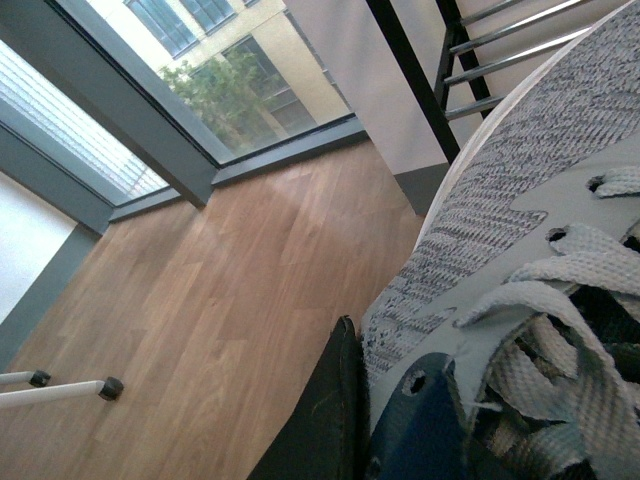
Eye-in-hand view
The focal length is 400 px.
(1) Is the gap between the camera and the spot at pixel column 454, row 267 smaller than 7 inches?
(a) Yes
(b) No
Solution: (a) Yes
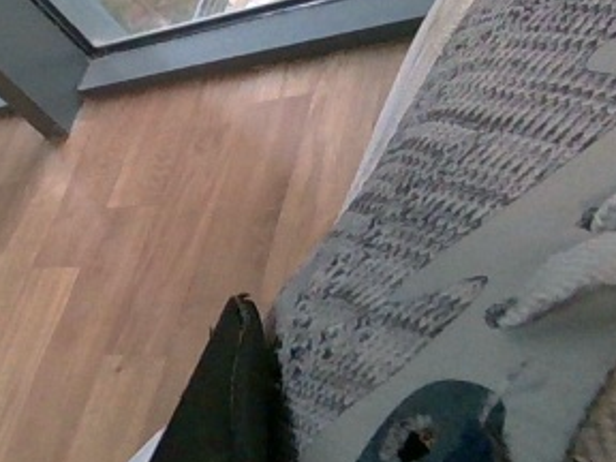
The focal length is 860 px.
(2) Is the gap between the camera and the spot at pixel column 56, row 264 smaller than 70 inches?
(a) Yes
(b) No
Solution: (a) Yes
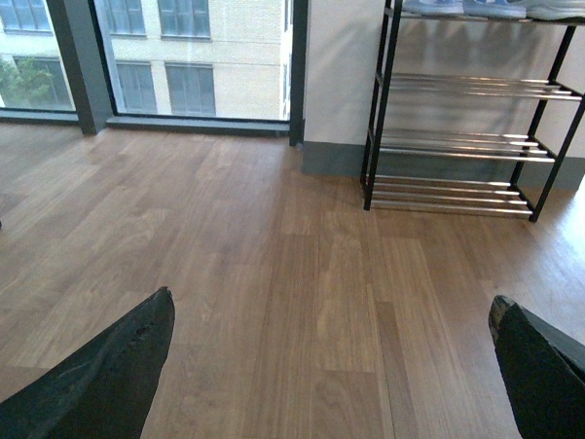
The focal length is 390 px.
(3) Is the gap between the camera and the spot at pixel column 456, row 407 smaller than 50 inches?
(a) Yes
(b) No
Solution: (a) Yes
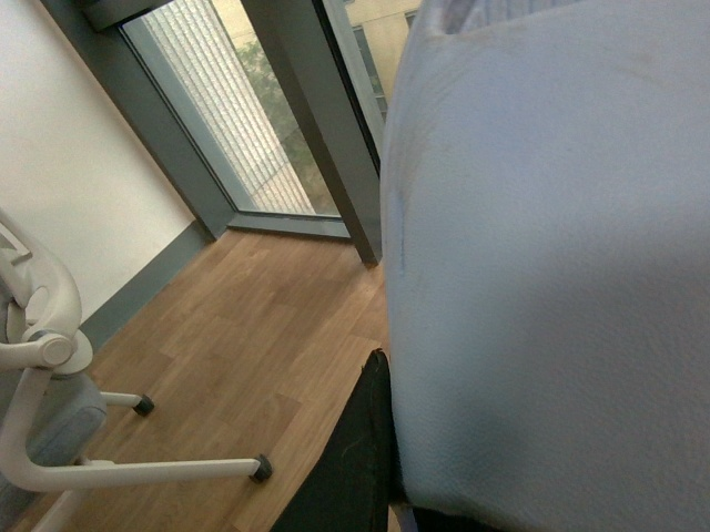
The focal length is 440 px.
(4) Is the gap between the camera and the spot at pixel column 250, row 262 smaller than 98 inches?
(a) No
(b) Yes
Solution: (b) Yes
